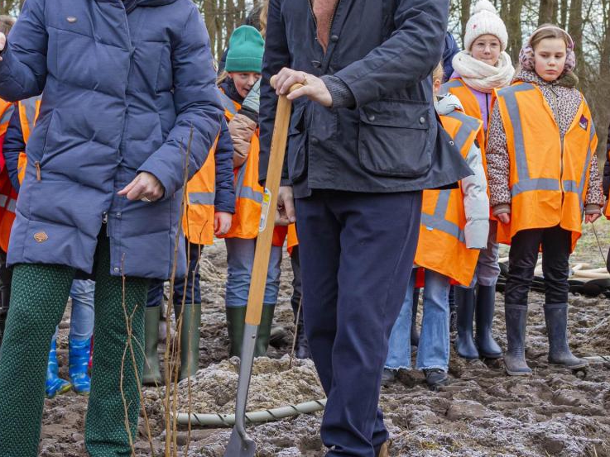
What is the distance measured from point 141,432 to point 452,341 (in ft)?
10.1

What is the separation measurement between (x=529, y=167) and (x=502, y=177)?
0.54ft

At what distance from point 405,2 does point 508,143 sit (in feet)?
9.98

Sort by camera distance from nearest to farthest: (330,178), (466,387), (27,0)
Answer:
(330,178) < (27,0) < (466,387)

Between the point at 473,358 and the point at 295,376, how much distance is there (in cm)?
158

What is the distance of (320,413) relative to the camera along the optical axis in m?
5.02

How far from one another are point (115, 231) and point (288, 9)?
977mm

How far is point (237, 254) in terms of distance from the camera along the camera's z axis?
639 cm

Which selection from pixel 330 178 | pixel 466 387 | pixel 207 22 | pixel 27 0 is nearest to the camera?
pixel 330 178

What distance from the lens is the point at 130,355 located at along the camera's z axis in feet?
13.2

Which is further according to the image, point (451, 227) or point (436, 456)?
point (451, 227)

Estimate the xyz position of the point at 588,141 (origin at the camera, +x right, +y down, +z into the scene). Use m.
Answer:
(1.70, -0.52, 6.35)

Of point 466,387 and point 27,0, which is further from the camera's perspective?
point 466,387

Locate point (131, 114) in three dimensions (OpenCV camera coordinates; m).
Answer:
(-0.62, -0.41, 3.74)

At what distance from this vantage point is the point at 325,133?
3269 millimetres

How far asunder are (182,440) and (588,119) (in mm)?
3310

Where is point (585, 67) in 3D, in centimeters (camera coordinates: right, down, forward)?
(517, -298, 1950)

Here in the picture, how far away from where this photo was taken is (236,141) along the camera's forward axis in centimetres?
628

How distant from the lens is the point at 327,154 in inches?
129

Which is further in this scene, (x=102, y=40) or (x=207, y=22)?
(x=207, y=22)

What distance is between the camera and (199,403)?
5216 mm

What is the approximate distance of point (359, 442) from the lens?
10.9 ft

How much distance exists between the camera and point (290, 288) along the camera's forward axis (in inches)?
388
